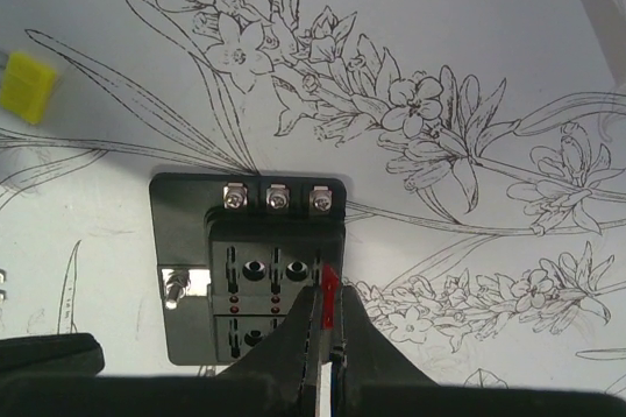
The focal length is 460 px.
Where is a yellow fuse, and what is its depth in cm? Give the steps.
Position in the image: (22, 93)
Opposite edges: (4, 107), (29, 57)
Apparent size = √((29 − 4)² + (107 − 57)²) = 56 px
Real size ≈ 1.9 cm
Distance = focal length × real size ÷ apparent size = 460 × 1.9 ÷ 56 = 15.6 cm
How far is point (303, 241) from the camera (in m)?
0.158
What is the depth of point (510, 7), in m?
0.150
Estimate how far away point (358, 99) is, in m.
0.159
